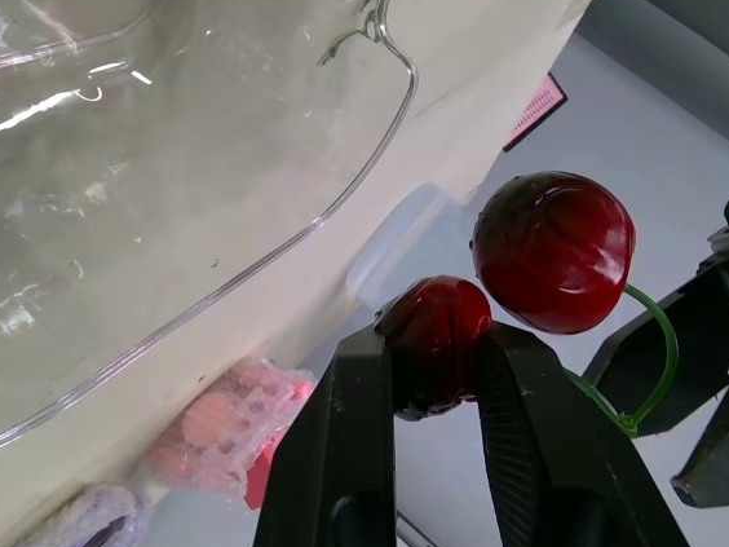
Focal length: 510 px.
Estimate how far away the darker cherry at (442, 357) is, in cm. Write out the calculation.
Physical size ≈ 2.4 cm
Edge pixels: (422, 279), (455, 406)
Size in pixels = √((455 - 422)² + (406 - 279)²) = 131 px
Depth = focal length · physical size / size in pixels = 510 · 2.4 / 131 = 9.3 cm
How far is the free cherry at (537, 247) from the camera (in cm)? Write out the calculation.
Physical size ≈ 2.9 cm
Edge pixels: (473, 231), (629, 270)
Size in pixels = √((629 - 473)² + (270 - 231)²) = 161 px
Depth = focal length · physical size / size in pixels = 510 · 2.9 / 161 = 9.2 cm
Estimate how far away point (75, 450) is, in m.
0.303
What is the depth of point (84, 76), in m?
0.143
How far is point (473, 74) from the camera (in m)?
0.438
